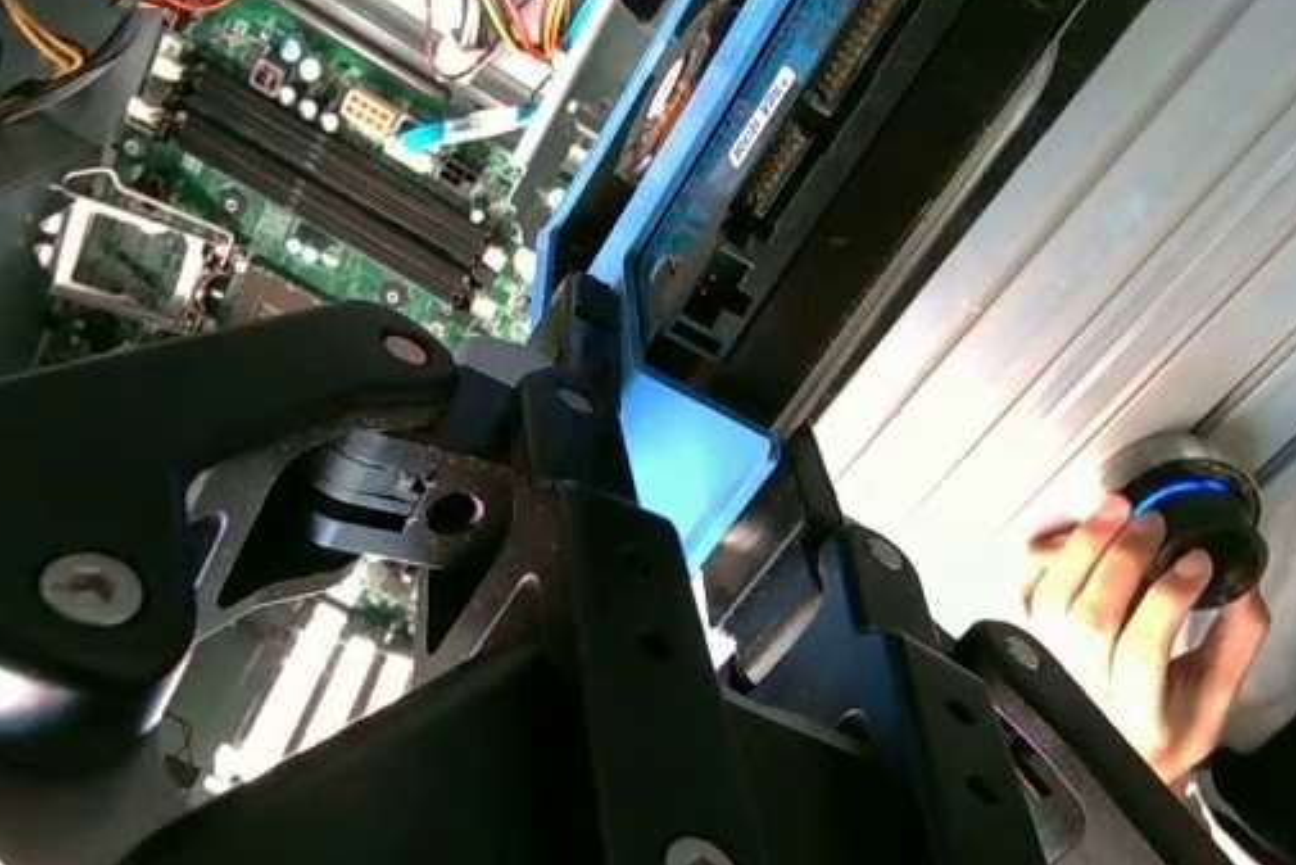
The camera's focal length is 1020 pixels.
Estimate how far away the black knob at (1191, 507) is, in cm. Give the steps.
Real span ≈ 7.5 cm
Edges: (1157, 437), (1235, 599)
Span in the image = √((1235 - 1157)² + (599 - 437)²) = 180 px
Distance = focal length · real span / span in the image = 1020 · 7.5 / 180 = 42.5 cm
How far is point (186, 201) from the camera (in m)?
0.416
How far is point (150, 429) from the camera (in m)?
0.082
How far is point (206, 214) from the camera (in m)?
0.418
